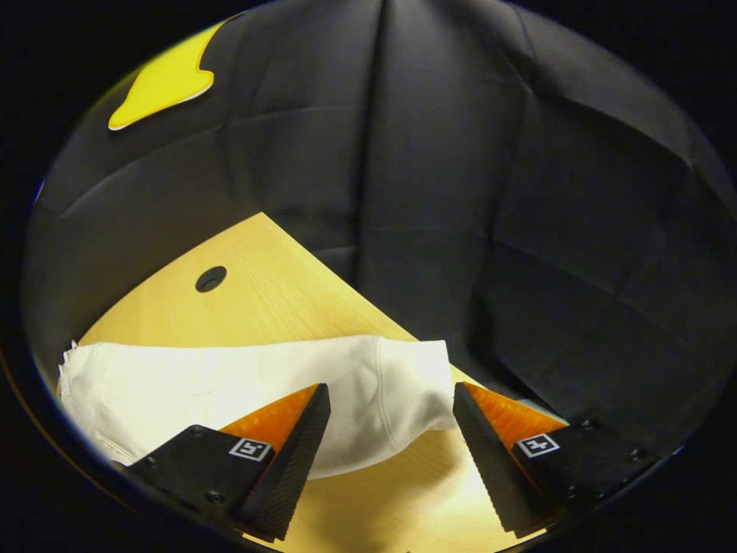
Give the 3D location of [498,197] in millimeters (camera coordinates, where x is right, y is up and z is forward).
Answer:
(236, 169, 387)

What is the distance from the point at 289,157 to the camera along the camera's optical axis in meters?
0.408

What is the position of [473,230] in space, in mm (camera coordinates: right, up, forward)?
(207, 106, 450)

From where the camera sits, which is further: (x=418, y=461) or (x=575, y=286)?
(x=575, y=286)

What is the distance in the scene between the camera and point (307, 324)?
0.801 feet

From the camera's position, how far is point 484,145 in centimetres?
34.2

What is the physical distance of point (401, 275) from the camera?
1.918 ft

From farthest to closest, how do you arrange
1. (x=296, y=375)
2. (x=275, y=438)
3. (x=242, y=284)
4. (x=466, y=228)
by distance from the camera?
(x=466, y=228), (x=242, y=284), (x=296, y=375), (x=275, y=438)

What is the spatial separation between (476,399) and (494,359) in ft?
1.578

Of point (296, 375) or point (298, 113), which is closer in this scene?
point (296, 375)

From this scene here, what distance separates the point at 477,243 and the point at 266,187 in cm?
44.1

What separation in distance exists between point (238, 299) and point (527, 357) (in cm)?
55.4

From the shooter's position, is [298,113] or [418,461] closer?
[418,461]

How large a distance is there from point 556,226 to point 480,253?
0.176 metres

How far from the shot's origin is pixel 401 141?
39.2 centimetres

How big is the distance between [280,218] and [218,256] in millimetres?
180

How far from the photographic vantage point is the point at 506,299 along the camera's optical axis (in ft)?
1.481

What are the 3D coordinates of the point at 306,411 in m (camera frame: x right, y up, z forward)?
(-0.032, -0.076, 0.104)

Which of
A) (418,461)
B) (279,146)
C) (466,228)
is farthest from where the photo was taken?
(466,228)

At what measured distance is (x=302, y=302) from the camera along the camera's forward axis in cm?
26.7

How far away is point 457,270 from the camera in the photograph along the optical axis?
51.5cm

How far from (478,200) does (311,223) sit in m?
0.363

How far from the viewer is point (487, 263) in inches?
18.55
